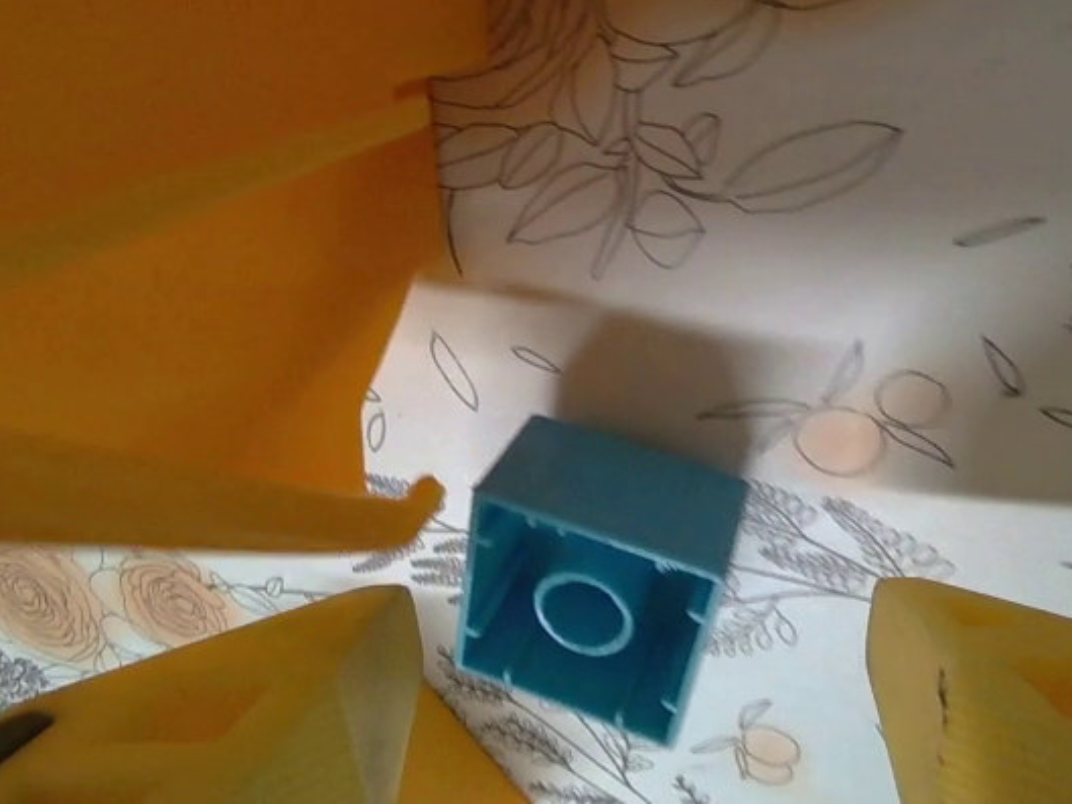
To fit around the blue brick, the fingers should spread 0.031 m.
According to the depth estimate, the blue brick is 0.091 m from the camera.
